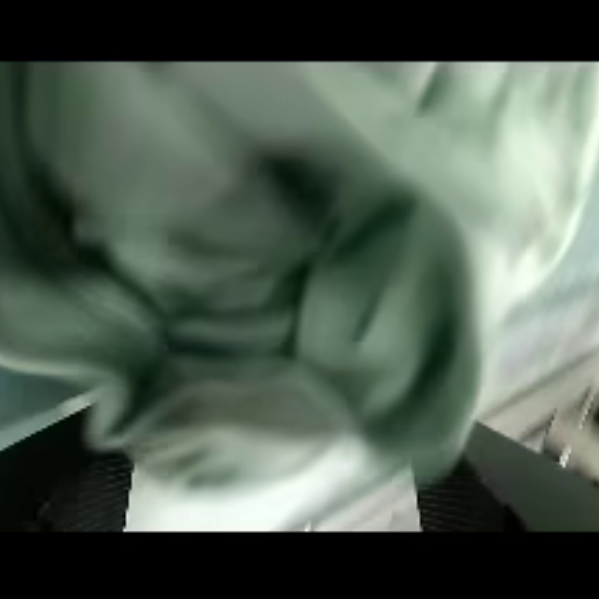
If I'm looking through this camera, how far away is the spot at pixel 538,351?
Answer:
Approx. 36.7 cm
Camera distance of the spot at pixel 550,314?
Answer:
Approx. 35.7 cm
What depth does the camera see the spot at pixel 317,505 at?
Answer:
Approx. 25.7 cm
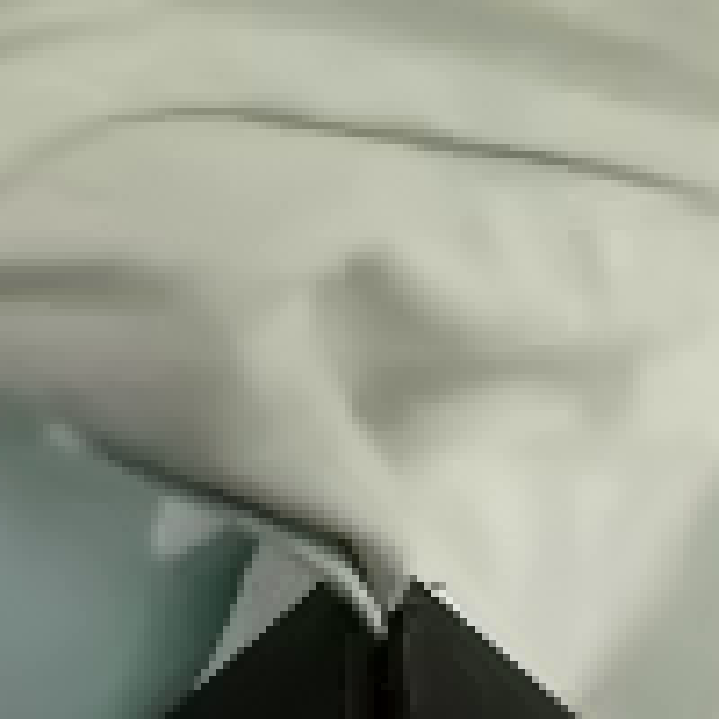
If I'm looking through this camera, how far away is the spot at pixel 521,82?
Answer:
Approx. 19.6 cm
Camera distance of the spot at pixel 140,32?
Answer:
Approx. 16.5 cm
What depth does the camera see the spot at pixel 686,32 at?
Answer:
Approx. 20.6 cm
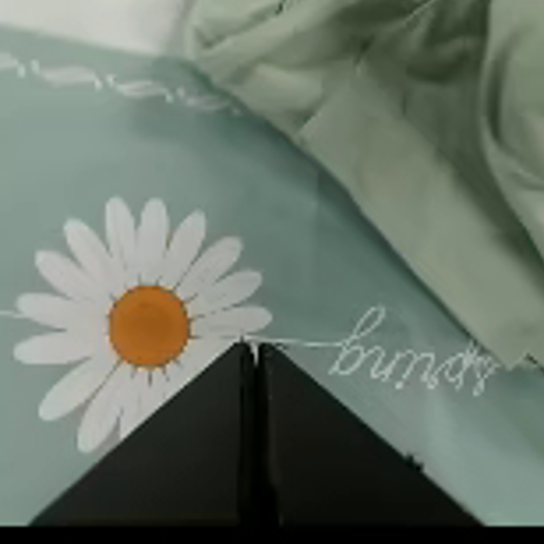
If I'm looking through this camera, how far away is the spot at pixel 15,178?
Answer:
Approx. 36.9 cm
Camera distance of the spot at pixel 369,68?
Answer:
Approx. 42.3 cm
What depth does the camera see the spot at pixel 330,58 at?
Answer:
Approx. 42.5 cm
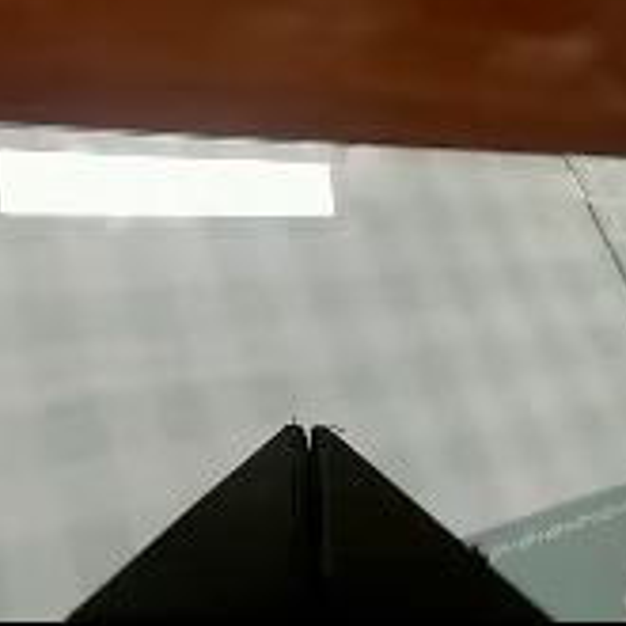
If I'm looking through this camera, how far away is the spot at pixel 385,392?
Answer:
Approx. 70.9 cm
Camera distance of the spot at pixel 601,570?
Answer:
Approx. 72.3 cm
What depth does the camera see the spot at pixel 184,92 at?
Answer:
Approx. 67.9 cm
